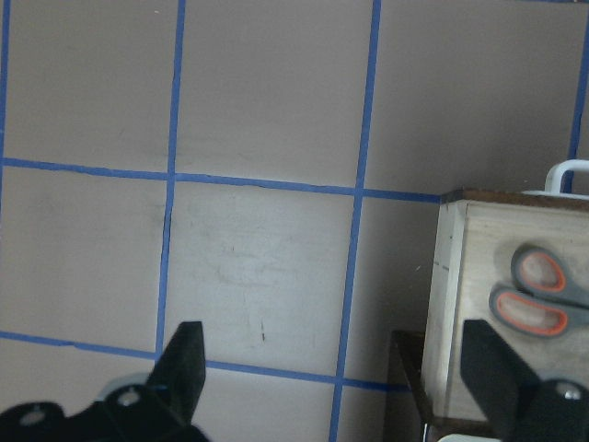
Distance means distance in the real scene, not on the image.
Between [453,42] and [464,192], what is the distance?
25.4 centimetres

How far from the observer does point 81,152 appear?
1.834 ft

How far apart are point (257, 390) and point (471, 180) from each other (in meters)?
0.376

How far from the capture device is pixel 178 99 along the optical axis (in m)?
0.540

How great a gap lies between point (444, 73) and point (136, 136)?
0.386 metres

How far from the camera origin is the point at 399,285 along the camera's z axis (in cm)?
52.7

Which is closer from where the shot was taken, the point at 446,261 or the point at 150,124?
the point at 446,261

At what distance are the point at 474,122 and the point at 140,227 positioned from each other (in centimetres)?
43.4

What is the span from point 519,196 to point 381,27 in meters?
0.285

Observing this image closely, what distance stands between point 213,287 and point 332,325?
159 mm

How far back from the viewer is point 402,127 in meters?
0.514

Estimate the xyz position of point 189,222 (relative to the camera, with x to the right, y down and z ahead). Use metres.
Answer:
(-0.144, 0.003, 0.551)

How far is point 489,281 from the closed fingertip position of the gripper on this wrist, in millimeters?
288

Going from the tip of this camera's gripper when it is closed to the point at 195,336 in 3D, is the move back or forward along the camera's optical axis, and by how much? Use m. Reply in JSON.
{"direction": "back", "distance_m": 0.026}

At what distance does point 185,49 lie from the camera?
53.5cm

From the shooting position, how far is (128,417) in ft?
0.300

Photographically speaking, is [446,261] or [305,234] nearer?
[446,261]

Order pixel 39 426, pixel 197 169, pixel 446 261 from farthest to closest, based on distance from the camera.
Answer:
pixel 197 169 > pixel 446 261 > pixel 39 426

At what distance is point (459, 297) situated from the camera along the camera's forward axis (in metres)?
0.401

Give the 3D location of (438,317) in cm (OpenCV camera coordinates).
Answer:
(11.9, 8.5, 37.6)

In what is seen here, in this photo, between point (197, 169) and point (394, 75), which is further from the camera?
point (197, 169)

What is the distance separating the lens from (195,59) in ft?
1.753

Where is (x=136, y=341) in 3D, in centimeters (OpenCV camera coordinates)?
(-21.9, 16.1, 56.9)

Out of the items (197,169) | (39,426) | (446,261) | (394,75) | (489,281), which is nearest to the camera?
(39,426)

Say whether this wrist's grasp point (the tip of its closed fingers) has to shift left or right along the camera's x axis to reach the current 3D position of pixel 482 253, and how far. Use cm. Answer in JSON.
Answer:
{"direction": "right", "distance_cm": 15.6}

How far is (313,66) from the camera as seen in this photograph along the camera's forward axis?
520mm

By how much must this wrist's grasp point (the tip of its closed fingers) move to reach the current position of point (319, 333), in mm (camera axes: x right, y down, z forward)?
(11, 105, 383)
